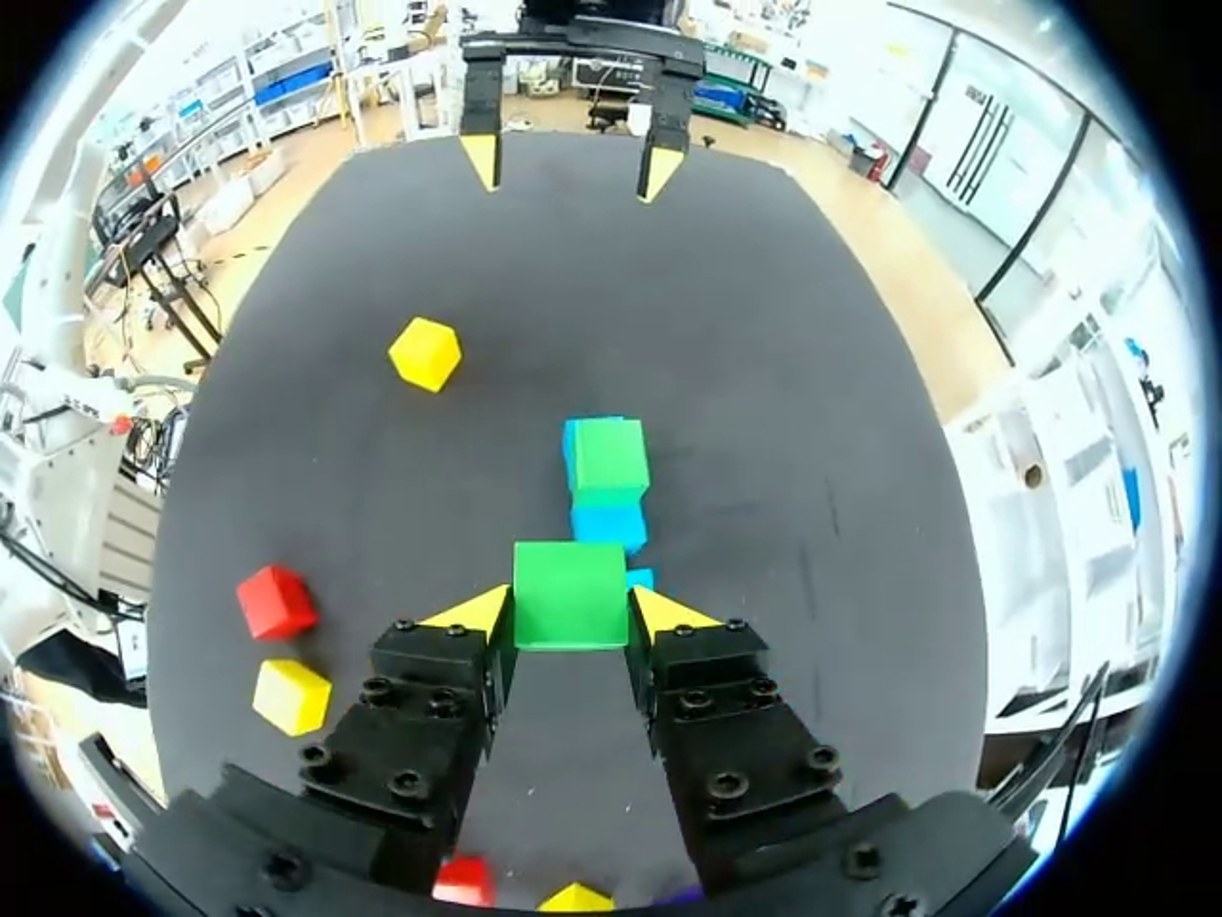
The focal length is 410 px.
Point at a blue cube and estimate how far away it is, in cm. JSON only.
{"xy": [596, 524], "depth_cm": 18.1}
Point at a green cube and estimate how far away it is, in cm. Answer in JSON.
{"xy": [569, 583], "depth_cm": 9.7}
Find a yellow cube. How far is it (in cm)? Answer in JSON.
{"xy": [426, 354], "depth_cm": 21.9}
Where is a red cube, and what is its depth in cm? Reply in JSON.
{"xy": [273, 600], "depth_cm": 14.6}
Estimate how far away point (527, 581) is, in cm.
9.7
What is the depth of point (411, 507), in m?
0.21
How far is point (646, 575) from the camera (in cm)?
17.2
